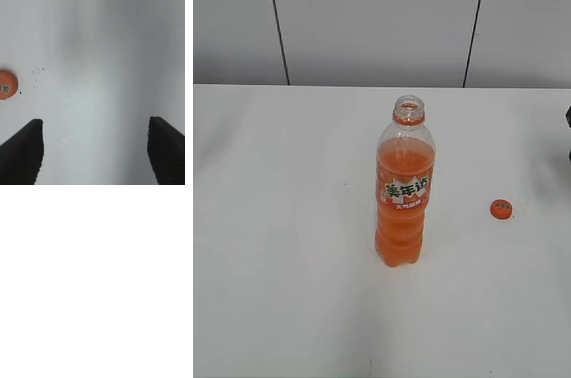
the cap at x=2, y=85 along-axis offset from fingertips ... 0.083 m
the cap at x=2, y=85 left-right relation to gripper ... left
